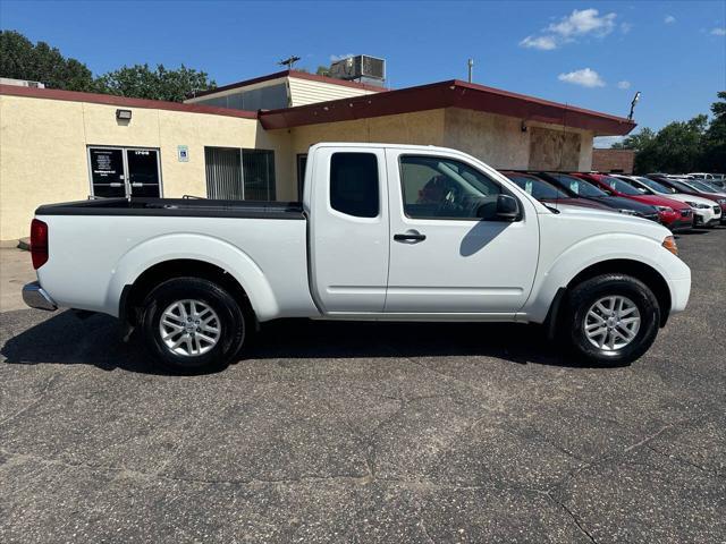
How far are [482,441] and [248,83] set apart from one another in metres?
18.1

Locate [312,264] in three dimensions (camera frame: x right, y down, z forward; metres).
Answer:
(-0.41, -0.06, 4.24)

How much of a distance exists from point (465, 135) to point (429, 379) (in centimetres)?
990

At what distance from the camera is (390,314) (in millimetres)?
4430

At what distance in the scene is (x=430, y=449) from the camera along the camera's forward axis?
10.5ft

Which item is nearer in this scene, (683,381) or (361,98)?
(683,381)

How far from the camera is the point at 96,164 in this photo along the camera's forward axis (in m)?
12.8

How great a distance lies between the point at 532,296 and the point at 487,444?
1.61m

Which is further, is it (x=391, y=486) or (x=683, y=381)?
(x=683, y=381)

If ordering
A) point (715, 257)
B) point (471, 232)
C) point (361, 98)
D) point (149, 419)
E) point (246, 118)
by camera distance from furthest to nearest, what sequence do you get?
1. point (246, 118)
2. point (361, 98)
3. point (715, 257)
4. point (471, 232)
5. point (149, 419)

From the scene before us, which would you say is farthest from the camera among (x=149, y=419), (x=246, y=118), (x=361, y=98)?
(x=246, y=118)

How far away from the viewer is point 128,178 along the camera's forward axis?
523 inches

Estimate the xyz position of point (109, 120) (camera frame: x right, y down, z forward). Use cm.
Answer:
(-623, -372, 1276)

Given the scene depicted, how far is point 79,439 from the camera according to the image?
3297 millimetres

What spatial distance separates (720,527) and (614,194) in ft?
37.3

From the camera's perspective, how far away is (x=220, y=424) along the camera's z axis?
350 centimetres

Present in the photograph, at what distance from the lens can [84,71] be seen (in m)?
66.7

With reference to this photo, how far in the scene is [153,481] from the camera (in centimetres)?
287

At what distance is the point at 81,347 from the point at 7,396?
1101mm

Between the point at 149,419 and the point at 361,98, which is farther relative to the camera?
the point at 361,98

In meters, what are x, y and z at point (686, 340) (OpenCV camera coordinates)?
(3.36, 0.71, 5.39)

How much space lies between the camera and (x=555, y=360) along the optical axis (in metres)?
4.72

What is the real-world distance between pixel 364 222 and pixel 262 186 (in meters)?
13.0
